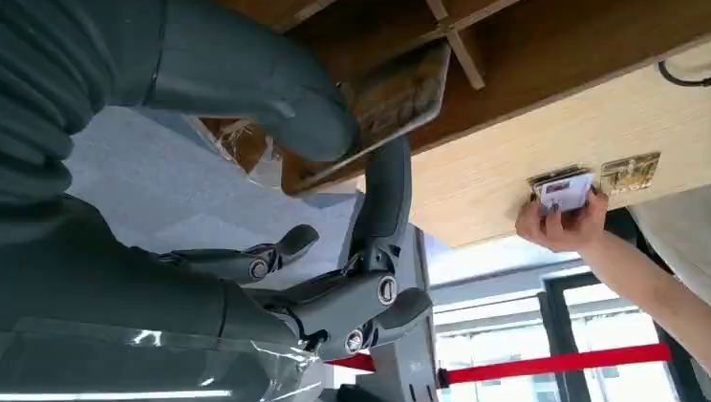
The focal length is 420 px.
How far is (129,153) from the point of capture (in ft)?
5.745

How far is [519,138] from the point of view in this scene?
0.395m

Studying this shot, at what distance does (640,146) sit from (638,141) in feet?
0.034

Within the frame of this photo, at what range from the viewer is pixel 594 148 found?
0.412 meters

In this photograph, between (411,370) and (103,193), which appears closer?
(411,370)

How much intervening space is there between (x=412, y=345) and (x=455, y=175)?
980 mm

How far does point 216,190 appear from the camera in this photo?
6.732 feet

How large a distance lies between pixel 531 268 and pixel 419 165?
329.2 centimetres

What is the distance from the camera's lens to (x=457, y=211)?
534 millimetres

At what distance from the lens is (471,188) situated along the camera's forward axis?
18.89 inches

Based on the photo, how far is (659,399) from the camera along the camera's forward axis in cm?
284.0

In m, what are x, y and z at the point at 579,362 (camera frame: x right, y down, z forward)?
(0.703, 0.507, 1.293)

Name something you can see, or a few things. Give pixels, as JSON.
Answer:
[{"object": "card", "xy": [395, 96]}]

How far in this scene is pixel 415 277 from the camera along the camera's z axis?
1.563 meters

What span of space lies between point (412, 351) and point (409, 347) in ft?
0.062

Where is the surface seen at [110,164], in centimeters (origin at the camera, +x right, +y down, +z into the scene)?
(-108.9, -16.2, 182.5)

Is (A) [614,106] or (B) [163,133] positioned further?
(B) [163,133]

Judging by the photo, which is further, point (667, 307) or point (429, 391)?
point (429, 391)
